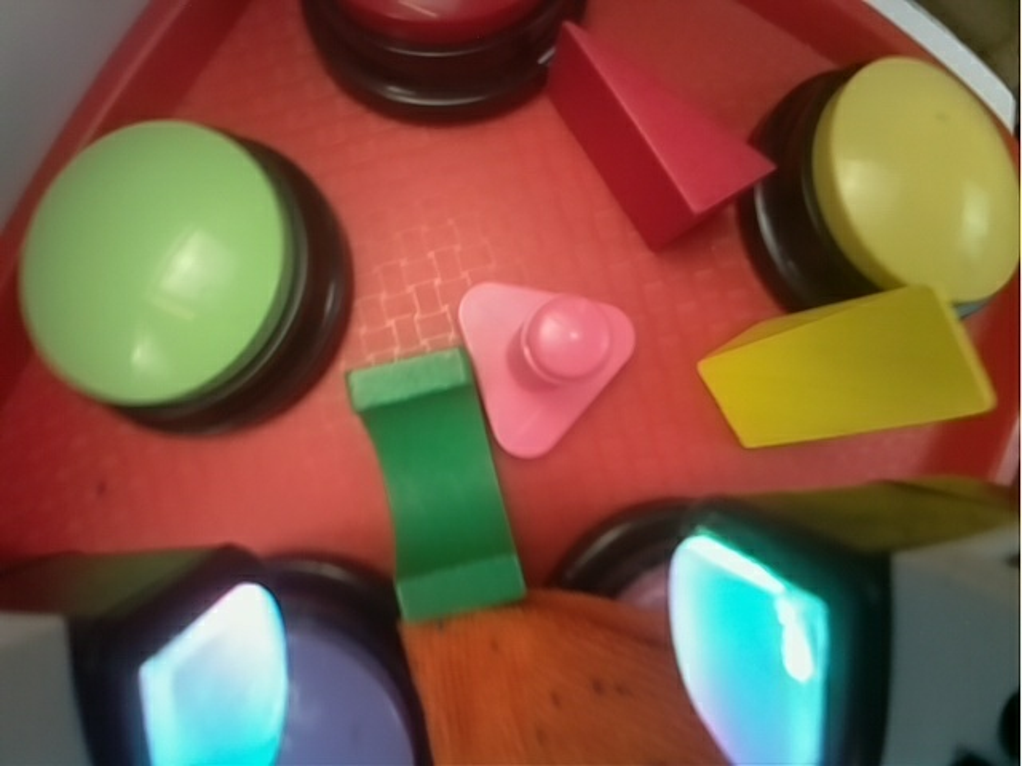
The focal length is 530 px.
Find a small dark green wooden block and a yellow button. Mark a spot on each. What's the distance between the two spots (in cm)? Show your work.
Small dark green wooden block: at (439, 487), depth ≈ 13.9 cm
Yellow button: at (911, 168), depth ≈ 12.3 cm
Gap in the image plane ≈ 14.6 cm
Depth gap = 13.9 - 12.3 = 1.6 cm
Straight-line distance = √(gap in the image plane² + depth gap²) = √(14.6² + 1.6²) = 14.7 cm
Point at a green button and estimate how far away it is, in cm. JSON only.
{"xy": [152, 264], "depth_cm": 12.3}
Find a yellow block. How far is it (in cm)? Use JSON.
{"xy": [847, 375], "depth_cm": 12.0}
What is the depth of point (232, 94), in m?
0.159
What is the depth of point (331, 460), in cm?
15.5
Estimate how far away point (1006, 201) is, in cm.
12.5
